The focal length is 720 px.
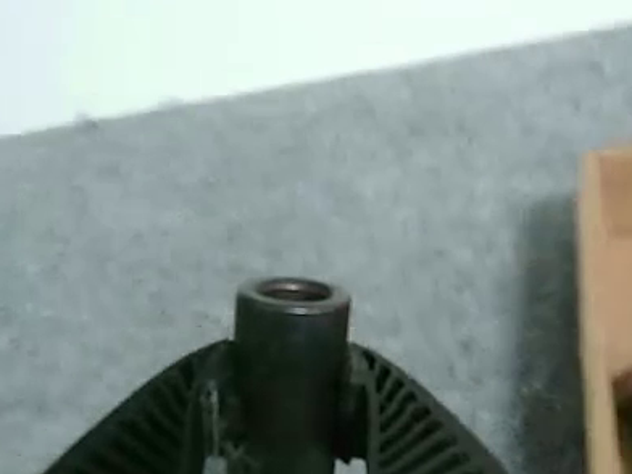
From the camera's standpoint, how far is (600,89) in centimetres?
35.8

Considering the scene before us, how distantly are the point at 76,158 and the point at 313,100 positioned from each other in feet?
0.488

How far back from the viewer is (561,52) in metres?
0.394

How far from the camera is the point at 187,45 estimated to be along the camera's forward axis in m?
0.434

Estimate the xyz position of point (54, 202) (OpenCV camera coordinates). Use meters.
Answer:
(-0.147, -0.020, 0.412)

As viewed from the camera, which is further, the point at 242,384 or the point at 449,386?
the point at 449,386

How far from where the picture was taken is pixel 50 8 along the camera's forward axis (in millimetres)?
426

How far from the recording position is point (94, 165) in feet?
1.418

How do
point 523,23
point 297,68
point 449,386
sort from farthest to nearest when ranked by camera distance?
point 297,68 → point 523,23 → point 449,386

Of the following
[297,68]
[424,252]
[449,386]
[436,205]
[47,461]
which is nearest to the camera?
[449,386]

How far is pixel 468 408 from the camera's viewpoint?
0.244 meters

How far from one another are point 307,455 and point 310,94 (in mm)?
328

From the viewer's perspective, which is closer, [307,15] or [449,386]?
[449,386]

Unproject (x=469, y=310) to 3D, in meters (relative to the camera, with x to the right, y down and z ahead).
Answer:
(0.058, 0.028, 0.275)

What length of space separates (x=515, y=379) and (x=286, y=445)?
0.145 m

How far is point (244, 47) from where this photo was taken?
0.431 m

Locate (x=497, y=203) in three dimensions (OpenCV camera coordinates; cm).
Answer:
(7.9, -1.4, 31.5)

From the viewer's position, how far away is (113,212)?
389mm

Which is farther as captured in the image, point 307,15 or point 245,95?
point 245,95

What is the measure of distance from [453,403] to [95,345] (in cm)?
15.7

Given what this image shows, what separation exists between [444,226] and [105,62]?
24.9 cm

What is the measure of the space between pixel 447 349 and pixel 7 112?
35.0 centimetres

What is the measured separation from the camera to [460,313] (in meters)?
0.275
